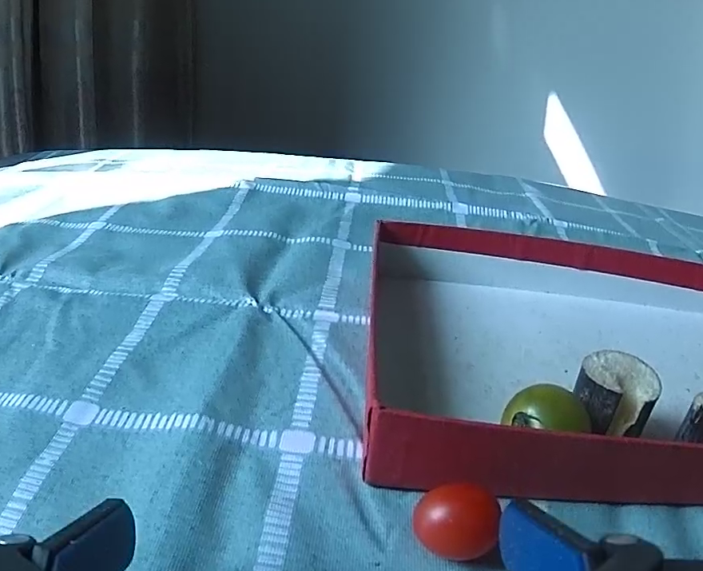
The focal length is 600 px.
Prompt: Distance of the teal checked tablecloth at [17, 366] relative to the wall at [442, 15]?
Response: That's roughly 103.5 cm.

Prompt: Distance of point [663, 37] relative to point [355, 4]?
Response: That's roughly 58.8 cm.

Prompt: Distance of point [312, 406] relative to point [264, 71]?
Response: That's roughly 109.0 cm.

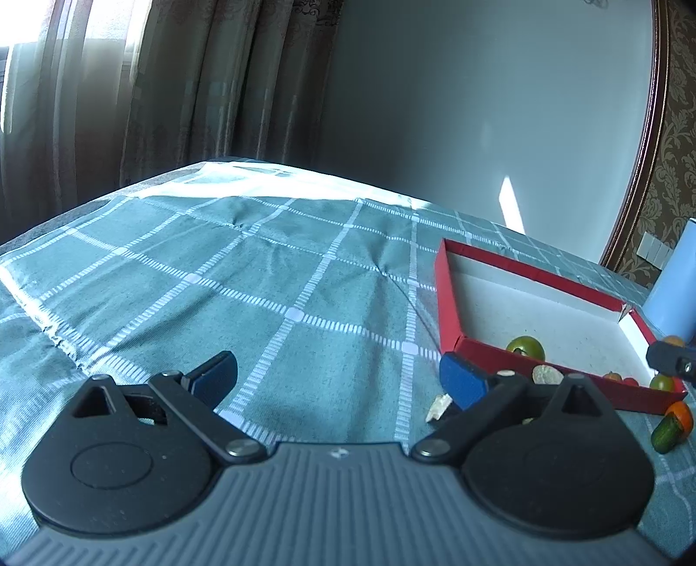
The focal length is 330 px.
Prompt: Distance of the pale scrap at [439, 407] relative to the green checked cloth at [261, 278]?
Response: That's roughly 17.2 cm.

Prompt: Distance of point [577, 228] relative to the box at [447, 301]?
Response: That's roughly 101.7 cm.

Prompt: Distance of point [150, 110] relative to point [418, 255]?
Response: That's roughly 76.0 cm.

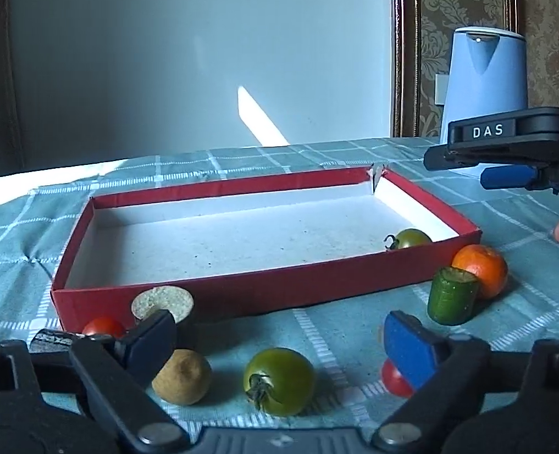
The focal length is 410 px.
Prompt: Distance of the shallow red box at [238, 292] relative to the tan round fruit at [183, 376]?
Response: That's roughly 7.4 cm.

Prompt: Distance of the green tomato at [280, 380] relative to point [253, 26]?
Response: That's roughly 109.3 cm.

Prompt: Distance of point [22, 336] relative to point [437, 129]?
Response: That's roughly 112.2 cm.

